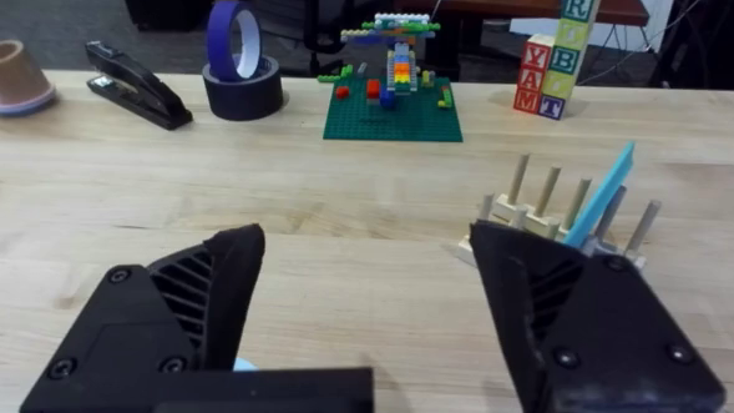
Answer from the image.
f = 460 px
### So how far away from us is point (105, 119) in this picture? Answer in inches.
21.9in

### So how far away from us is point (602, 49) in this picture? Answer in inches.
103.4in

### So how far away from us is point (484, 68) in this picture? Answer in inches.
99.9in

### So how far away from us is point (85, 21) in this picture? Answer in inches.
128.3in

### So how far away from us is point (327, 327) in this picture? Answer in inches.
13.1in

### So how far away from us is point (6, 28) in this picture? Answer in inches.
125.2in

